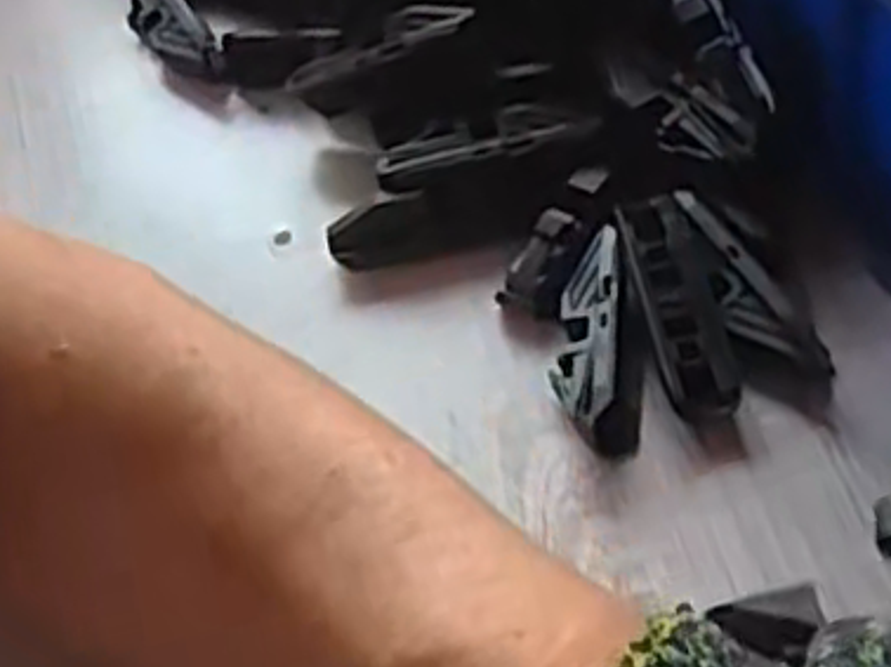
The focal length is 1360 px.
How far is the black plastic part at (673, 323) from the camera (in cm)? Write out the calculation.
Edges: (646, 199), (715, 422)
Physical size ≈ 6.9 cm
Size in the image = √((715 - 646)² + (422 - 199)²) = 233 px
Depth = focal length · physical size / size in the image = 1360 · 6.9 / 233 = 40.3 cm
